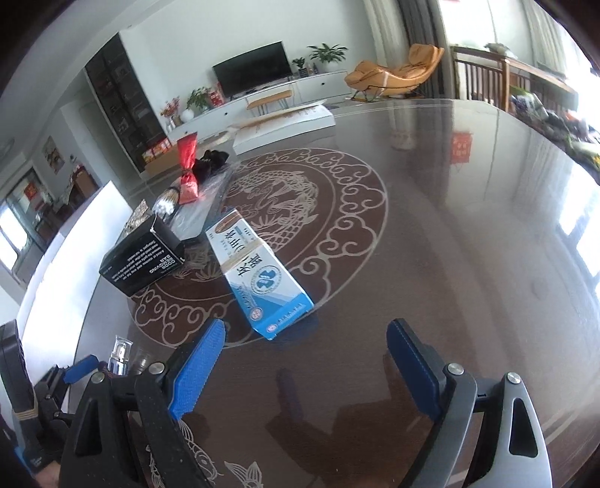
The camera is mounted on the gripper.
closer to camera: the spot at pixel (367, 246) or the spot at pixel (161, 178)?
[A] the spot at pixel (367, 246)
[B] the spot at pixel (161, 178)
Answer: A
Order the spot at pixel (319, 92) and the spot at pixel (318, 172) by distance to the camera: which is closest?
[A] the spot at pixel (318, 172)
[B] the spot at pixel (319, 92)
Answer: A
Tell me whether the spot at pixel (197, 198) is closer to the camera than the spot at pixel (154, 136).
[A] Yes
[B] No
Answer: A
What is the depth value of the spot at pixel (159, 120)?
[A] 230.1cm
[B] 478.3cm
[C] 994.4cm
Answer: A
Calculate the distance from the spot at pixel (318, 172) to the spot at pixel (197, 198).
[A] 36.2cm
[B] 18.4cm
[C] 71.3cm
[D] 9.4cm
Answer: B
